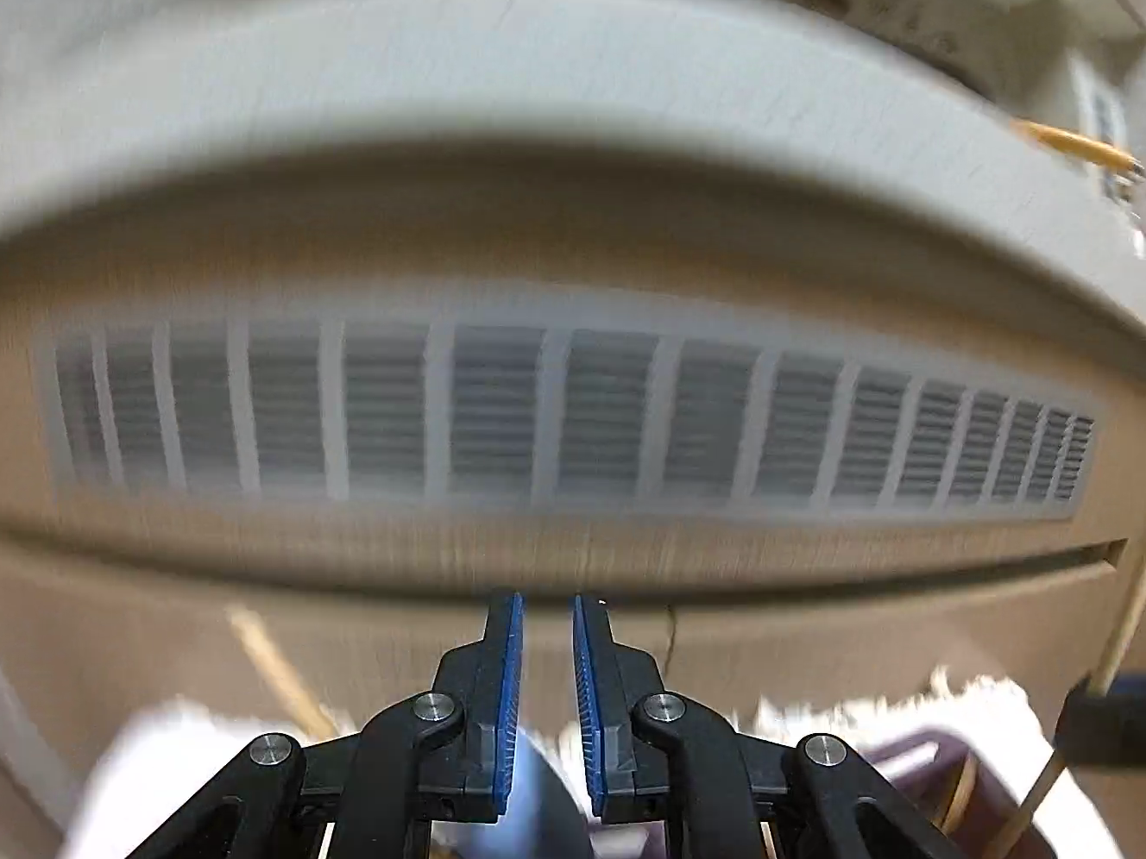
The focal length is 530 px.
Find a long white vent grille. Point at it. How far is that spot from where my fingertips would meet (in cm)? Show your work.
Where the fingertips would meet: pixel (541, 600), depth: about 13.1 cm
Long white vent grille: pixel (652, 414), depth: about 18.0 cm
Ahead = object depth - fingertip depth = 18.0 - 13.1 = 4.9 cm
Right of the fingertips: about 3.8 cm
Down from the fingertips: about -5.1 cm
Straight-line distance = sqrt(ahead^2 + right^2 + down^2) = sqrt(4.9^2 + 3.8^2 + (-5.1)^2) = 8.0 cm
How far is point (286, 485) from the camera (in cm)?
18.5
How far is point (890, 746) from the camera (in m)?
0.23
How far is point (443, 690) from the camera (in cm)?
8.5
